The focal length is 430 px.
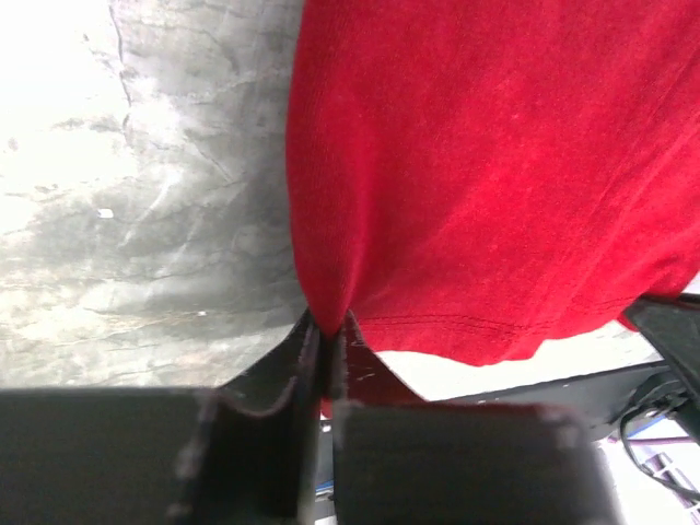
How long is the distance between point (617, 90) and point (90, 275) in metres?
0.156

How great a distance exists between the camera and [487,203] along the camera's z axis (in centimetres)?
13.8

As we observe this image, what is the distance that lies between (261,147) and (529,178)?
0.086 m

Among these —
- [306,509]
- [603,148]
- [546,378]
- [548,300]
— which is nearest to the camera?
[306,509]

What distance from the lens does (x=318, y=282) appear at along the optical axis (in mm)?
128

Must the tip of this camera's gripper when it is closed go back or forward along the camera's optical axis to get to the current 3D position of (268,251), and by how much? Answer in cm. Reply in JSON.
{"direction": "back", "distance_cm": 2.2}

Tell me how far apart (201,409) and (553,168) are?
0.447 feet

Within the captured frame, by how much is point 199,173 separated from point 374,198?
47mm

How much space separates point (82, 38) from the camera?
0.255 feet

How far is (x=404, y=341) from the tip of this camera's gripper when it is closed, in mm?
40

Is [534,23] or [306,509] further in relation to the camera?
[534,23]

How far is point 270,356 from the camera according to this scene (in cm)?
9.8

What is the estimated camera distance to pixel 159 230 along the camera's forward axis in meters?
0.110

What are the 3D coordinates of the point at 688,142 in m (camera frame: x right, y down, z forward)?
(0.119, -0.043, 0.148)

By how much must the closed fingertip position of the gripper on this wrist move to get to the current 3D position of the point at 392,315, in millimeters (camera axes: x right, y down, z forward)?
(22, 1, 10)

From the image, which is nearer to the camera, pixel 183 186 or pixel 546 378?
pixel 183 186

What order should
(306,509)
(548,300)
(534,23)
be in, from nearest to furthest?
(306,509)
(534,23)
(548,300)

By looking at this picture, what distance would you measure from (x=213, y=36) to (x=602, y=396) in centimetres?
38.1

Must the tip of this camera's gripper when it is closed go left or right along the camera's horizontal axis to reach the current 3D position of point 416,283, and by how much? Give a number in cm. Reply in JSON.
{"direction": "right", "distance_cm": 3.0}

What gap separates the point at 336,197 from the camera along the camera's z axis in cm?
11.3

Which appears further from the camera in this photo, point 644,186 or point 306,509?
point 644,186

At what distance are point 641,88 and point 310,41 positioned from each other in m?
0.102

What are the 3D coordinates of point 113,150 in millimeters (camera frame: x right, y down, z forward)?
(-51, -25, 93)

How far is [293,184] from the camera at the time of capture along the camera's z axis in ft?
0.360

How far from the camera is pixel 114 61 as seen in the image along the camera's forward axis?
0.082 m

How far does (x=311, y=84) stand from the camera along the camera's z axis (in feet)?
0.311

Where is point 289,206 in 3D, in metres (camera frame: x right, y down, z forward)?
(-0.016, -0.016, 0.118)
